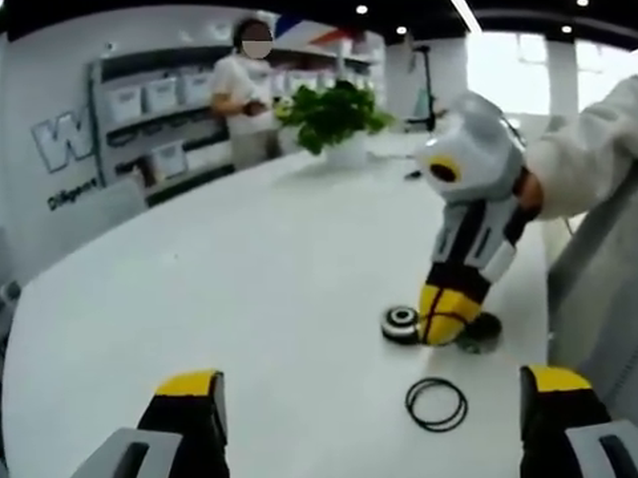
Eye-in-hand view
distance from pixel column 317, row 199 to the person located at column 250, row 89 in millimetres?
1153

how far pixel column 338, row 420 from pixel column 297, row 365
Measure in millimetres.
69

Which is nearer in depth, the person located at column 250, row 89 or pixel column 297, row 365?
pixel column 297, row 365

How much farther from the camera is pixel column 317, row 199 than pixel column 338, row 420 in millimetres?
494

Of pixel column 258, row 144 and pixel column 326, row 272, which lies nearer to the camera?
pixel column 326, row 272

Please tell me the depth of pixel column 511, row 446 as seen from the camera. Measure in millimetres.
119

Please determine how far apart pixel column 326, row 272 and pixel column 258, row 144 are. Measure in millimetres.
1426

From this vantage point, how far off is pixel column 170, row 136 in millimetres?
2301

